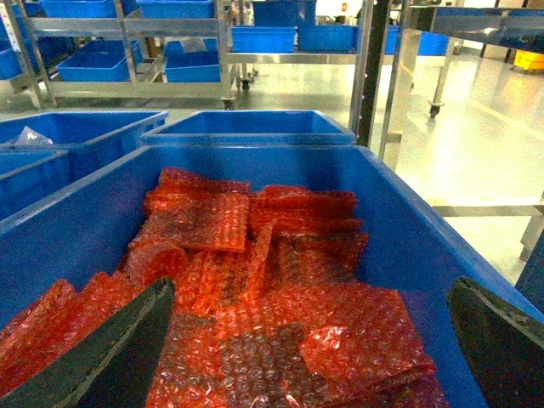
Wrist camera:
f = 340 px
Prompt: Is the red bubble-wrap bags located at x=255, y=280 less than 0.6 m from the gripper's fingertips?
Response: yes

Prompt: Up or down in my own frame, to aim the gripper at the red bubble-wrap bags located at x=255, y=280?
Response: down

